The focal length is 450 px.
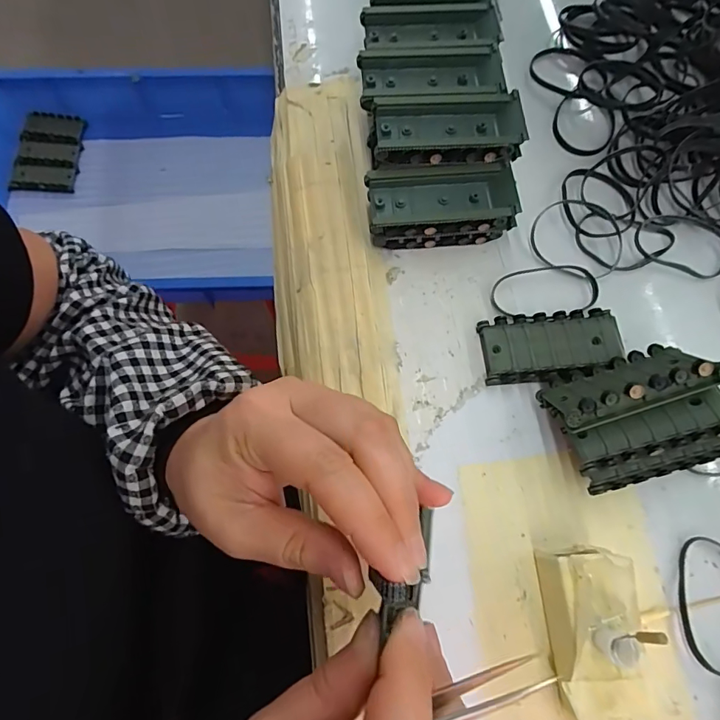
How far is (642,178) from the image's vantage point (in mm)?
342

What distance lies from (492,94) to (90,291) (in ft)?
0.983

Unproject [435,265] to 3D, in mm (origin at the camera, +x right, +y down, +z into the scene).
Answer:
(54, -68, 321)

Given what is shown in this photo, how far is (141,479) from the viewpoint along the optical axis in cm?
20.6

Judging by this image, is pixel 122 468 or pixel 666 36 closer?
pixel 122 468

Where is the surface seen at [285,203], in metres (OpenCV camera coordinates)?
(-0.057, -0.118, 0.341)

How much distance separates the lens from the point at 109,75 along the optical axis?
0.657m

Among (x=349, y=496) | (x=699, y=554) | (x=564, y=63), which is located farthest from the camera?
(x=564, y=63)

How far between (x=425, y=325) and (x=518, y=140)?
0.135 metres

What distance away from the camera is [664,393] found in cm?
24.5

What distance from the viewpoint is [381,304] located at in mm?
310

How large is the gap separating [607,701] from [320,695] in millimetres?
155

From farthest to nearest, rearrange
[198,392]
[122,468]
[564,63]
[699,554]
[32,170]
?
[32,170] → [564,63] → [699,554] → [198,392] → [122,468]

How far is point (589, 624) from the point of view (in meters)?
0.221

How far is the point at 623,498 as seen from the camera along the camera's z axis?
272 mm

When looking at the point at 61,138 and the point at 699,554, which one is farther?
the point at 61,138

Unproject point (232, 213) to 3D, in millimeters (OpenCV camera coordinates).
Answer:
(-190, -217, 667)

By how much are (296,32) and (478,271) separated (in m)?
0.270

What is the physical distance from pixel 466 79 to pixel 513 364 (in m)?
0.204

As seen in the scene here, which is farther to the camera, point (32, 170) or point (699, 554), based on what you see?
point (32, 170)

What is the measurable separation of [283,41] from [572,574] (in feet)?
1.485

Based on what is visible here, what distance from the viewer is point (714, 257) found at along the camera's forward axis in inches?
12.88

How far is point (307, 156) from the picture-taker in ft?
1.126
